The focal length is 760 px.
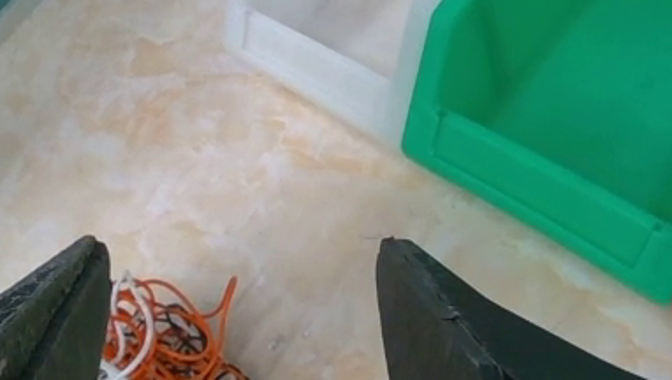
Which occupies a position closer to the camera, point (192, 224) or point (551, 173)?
point (551, 173)

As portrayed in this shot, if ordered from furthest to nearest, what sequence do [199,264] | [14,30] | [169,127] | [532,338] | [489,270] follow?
1. [14,30]
2. [169,127]
3. [199,264]
4. [489,270]
5. [532,338]

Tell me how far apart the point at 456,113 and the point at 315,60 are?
0.072m

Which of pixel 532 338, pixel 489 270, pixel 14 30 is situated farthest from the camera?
pixel 14 30

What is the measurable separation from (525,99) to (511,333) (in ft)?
0.897

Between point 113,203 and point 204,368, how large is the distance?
139 millimetres

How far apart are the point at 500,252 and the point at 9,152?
0.302 meters

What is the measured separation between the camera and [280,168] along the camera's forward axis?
0.387m

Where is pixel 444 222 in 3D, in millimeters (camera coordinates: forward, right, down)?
(347, 47, 14)

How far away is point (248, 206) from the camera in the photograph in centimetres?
38.3

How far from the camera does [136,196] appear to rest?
40.9cm

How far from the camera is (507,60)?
34.3cm

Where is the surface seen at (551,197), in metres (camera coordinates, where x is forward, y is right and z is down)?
(0.295, 0.080, 0.003)

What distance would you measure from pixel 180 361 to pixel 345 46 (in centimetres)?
19.0

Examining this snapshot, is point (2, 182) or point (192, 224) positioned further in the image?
point (2, 182)

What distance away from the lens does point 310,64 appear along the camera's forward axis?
35.9 centimetres

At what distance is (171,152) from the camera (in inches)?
16.33

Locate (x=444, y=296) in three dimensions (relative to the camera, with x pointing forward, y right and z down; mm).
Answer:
(112, 15, 15)

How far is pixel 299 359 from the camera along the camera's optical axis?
0.339m

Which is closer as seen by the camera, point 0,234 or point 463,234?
point 463,234

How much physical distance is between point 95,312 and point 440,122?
0.683ft

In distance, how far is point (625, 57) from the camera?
0.352 metres

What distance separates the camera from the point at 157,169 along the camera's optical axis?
41.3cm
